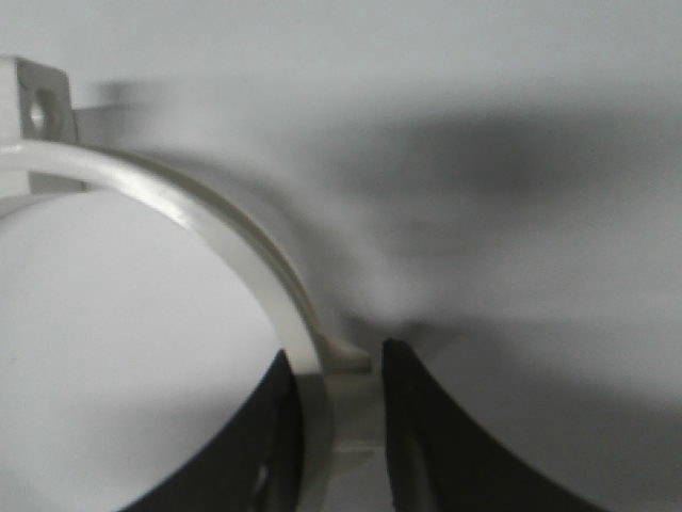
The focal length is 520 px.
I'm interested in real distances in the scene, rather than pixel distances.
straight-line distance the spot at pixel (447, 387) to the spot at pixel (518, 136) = 62 millimetres
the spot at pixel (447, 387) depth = 128 millimetres
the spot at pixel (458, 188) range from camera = 125 millimetres
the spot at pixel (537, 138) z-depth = 123 millimetres
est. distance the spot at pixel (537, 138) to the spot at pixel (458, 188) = 21 millimetres
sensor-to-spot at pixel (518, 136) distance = 123 millimetres
